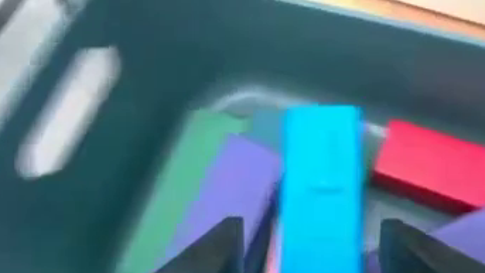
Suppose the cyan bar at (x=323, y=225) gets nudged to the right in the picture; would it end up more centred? No.
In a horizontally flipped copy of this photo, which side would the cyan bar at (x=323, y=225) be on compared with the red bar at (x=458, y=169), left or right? Right.
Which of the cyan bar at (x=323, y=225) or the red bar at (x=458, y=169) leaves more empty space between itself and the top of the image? The cyan bar.
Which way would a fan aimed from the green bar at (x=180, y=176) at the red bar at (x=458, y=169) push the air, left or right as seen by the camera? Right.
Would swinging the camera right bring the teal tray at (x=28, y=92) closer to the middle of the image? No.
